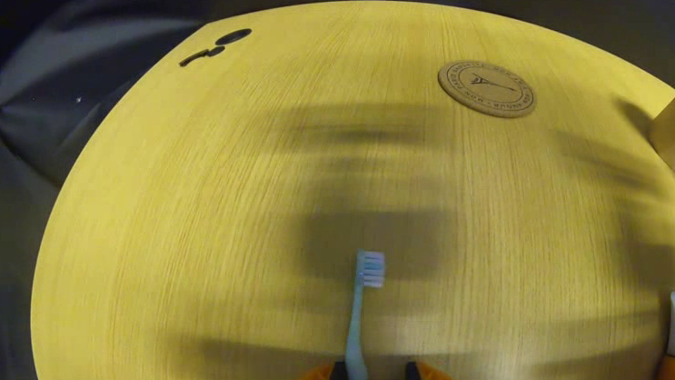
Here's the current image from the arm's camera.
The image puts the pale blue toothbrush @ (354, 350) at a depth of 5in.
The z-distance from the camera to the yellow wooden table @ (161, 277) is 6in.
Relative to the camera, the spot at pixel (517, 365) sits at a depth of 4in.
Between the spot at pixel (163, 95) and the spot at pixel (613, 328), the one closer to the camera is the spot at pixel (613, 328).
